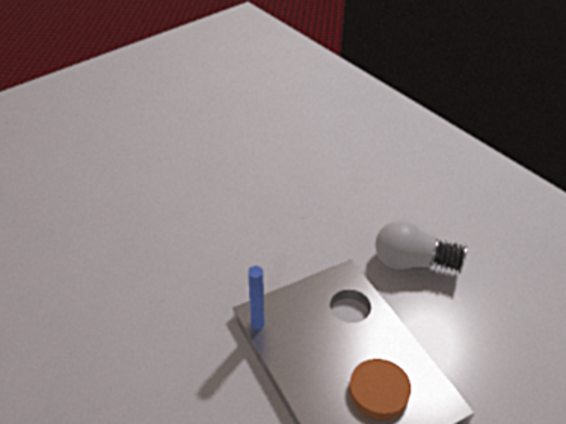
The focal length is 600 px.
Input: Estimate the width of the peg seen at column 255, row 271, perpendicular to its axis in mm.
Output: 11
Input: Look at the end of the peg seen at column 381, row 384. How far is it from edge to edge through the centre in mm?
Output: 43
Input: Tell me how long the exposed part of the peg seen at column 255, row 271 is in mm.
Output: 64
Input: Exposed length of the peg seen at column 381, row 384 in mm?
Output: 9
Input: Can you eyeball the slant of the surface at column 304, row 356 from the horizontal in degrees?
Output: 0
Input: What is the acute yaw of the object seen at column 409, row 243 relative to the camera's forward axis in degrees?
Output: 73
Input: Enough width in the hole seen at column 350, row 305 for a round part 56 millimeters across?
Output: no
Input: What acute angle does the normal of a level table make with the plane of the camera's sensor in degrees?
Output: 44
